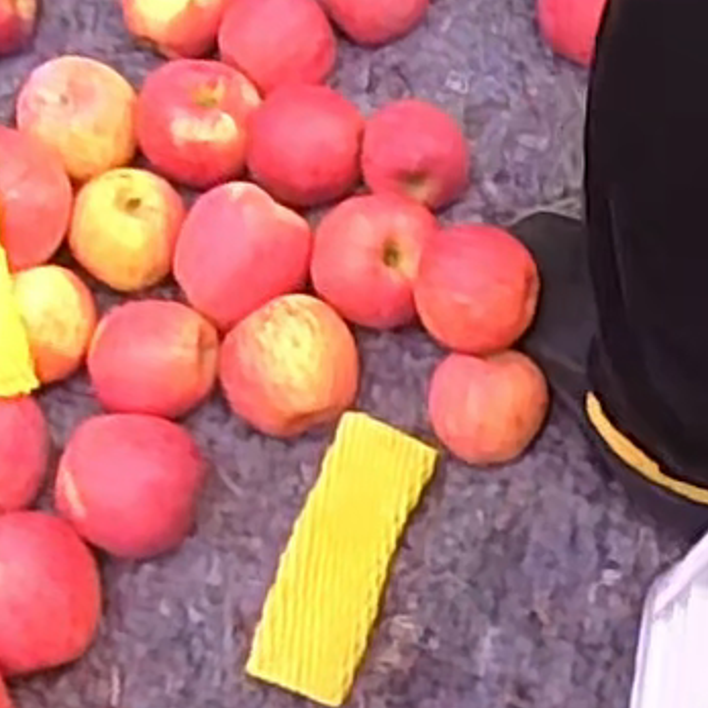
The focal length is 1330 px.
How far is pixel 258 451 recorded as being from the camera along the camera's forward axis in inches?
31.21

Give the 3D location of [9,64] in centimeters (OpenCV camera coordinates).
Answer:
(-22.9, -19.3, 89.4)

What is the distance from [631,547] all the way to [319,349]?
212 mm

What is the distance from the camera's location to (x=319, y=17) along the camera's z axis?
0.828 meters

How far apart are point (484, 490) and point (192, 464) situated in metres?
0.168

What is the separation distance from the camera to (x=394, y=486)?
754 millimetres

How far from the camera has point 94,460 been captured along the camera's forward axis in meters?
0.743

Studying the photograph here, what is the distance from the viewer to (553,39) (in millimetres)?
837

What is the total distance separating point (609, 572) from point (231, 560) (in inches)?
8.53

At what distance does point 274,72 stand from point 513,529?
0.321m

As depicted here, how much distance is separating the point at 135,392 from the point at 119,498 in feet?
0.214

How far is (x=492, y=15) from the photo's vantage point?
860 mm

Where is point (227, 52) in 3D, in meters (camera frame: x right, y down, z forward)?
(-0.081, -0.194, 0.859)

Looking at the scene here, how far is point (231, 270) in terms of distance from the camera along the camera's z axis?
2.538 ft

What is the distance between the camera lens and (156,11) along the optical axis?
0.853 m

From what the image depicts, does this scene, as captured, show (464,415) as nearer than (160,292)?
Yes

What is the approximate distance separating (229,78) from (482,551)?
326mm

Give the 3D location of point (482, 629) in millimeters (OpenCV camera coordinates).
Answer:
(73, 155, 753)

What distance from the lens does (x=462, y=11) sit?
0.861m
